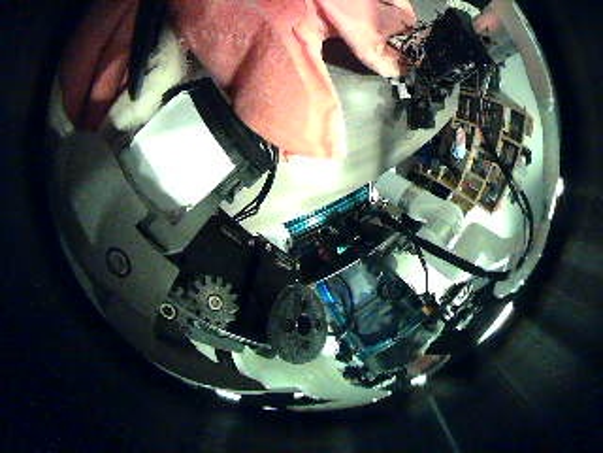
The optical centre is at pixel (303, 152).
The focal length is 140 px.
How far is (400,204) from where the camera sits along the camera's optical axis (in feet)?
1.241

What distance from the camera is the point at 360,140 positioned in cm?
27.7

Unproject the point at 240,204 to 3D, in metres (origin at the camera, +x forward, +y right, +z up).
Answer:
(0.231, -0.112, -0.092)

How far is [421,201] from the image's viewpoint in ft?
1.065

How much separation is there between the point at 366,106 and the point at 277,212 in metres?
0.268

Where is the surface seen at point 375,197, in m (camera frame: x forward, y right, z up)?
(0.509, 0.283, -0.174)

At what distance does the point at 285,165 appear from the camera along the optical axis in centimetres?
23.6

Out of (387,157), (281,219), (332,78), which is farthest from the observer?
(387,157)

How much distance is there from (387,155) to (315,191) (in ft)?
0.675

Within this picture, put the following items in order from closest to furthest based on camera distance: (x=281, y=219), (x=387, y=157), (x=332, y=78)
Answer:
(x=332, y=78), (x=281, y=219), (x=387, y=157)

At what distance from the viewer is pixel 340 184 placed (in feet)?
0.982

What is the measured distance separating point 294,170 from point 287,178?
0.019 m

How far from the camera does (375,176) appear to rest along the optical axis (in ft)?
1.117

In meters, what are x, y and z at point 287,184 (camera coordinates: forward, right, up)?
(0.251, -0.029, -0.056)

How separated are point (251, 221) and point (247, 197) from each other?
0.062 m

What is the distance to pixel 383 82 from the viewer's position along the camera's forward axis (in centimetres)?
24.8

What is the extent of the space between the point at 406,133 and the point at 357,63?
0.241 m

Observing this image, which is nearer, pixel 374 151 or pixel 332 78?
pixel 332 78

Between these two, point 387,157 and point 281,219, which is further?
point 387,157

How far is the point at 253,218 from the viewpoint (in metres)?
0.251

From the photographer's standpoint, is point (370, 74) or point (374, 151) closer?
point (370, 74)

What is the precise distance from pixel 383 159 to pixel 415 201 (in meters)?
0.179

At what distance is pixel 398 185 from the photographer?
40.1 centimetres
